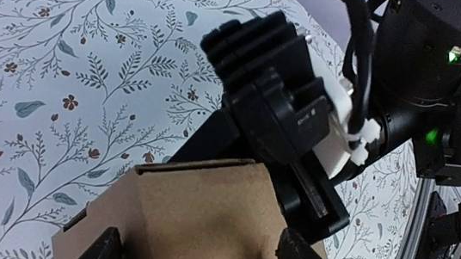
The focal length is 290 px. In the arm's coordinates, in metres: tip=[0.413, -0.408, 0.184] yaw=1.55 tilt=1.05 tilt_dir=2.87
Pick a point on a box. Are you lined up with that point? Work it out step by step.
Box: pixel (200, 225)
Spot straight below the gripper: (121, 251)
Gap right in the picture ~ -0.001 m
Gap up in the picture ~ 0.007 m
Picture right, in the arm's axes = (cos(yaw), sin(yaw)) = (cos(1.55), sin(1.55)) = (0.021, 1.000)
Picture up, in the arm's axes = (-sin(yaw), cos(yaw)) = (-1.000, 0.021)
Move = gap right * picture right + gap up * picture up = -0.001 * (0.021, 1.000) + 0.007 * (-1.000, 0.021) = (-0.007, -0.001) m
Goal = tip + move = (0.413, -0.408) + (-0.007, -0.001) = (0.406, -0.409) m
Distance to move = sqrt((-0.007)**2 + (-0.001)**2) = 0.007 m
Lined up (within 0.02 m)? 0.007 < 0.02, so yes
